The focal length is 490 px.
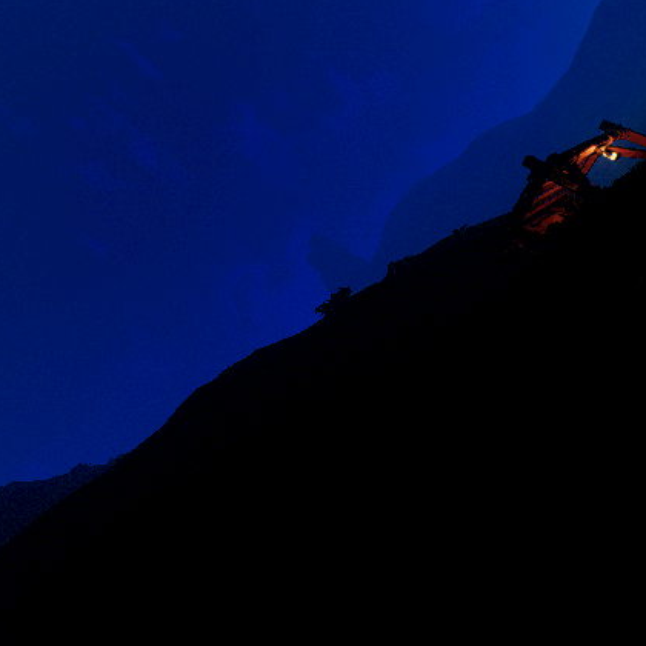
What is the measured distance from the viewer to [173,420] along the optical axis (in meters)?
12.3

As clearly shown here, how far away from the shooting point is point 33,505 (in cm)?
2968

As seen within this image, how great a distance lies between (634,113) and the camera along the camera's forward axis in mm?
77617

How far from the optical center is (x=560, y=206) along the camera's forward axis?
15.7 meters

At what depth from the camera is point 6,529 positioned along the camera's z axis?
27.4 meters

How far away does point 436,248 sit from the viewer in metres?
19.0

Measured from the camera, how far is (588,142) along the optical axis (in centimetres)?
1367

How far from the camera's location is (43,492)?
31423 millimetres
